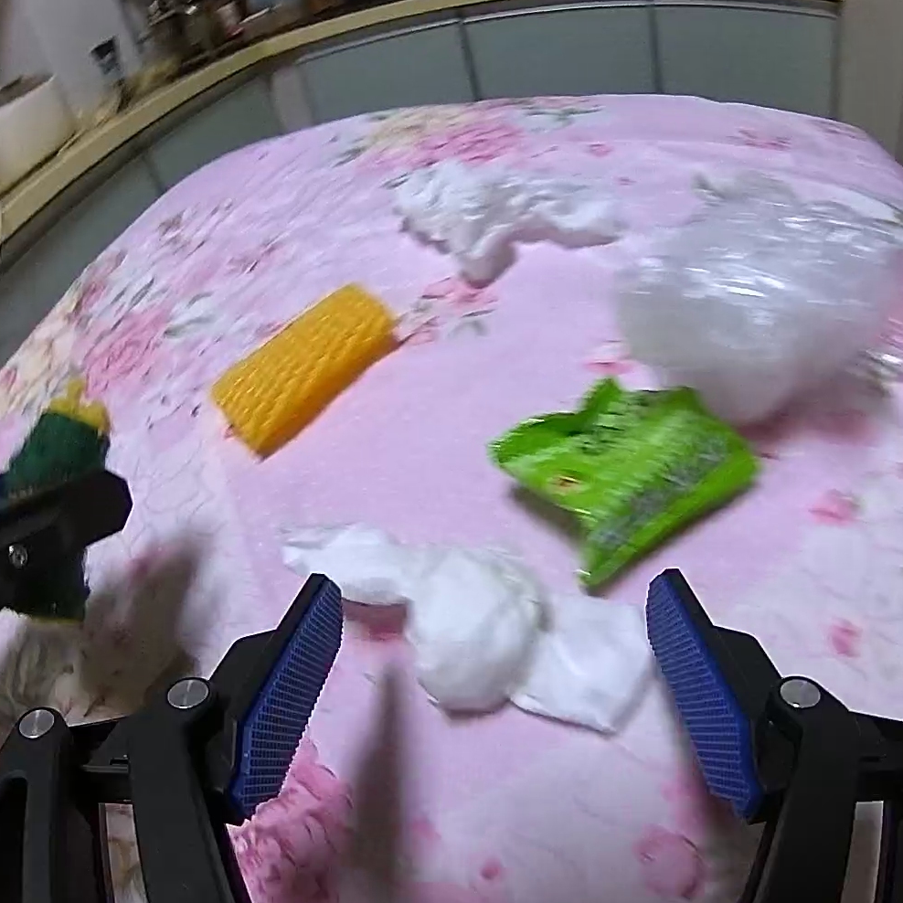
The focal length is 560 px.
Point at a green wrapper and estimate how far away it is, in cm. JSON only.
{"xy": [629, 475], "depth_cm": 14.0}
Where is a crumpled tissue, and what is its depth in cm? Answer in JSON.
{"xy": [473, 631], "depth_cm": 12.3}
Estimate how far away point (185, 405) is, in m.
0.23
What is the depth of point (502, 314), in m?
0.23
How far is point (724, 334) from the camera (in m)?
0.13
